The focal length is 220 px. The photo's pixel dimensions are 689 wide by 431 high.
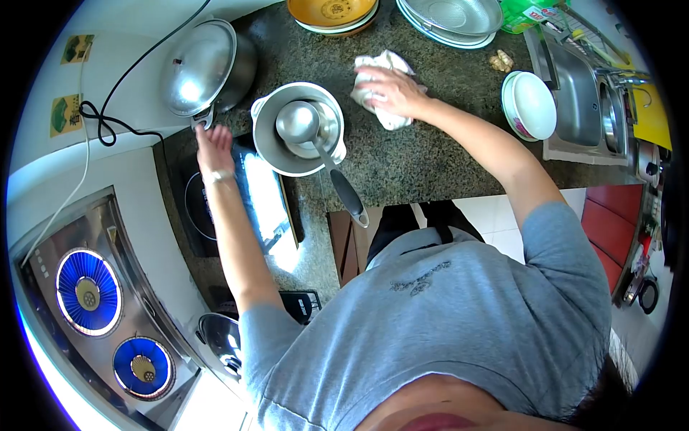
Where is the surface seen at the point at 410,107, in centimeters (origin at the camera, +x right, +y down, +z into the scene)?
(12.0, -20.2, 35.5)

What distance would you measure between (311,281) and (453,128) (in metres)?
0.532

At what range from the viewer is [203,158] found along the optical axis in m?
0.318

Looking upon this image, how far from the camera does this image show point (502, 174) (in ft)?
0.879

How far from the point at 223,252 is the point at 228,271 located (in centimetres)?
3.3

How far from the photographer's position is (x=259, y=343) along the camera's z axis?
9.02 inches

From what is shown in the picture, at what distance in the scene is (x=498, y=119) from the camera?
40.0 centimetres

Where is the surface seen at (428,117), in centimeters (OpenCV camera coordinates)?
(14.9, -17.7, 34.1)

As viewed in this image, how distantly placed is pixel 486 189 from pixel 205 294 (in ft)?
3.322

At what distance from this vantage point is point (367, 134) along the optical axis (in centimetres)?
45.6

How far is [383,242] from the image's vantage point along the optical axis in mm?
640

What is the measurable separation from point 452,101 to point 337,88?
263 mm

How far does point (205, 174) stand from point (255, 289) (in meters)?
0.216

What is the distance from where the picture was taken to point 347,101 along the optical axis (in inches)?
17.15

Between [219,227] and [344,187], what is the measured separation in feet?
0.727

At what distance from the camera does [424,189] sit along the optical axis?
19.24 inches

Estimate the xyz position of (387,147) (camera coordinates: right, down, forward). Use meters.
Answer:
(0.093, -0.153, 0.463)

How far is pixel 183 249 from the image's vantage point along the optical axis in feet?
2.117
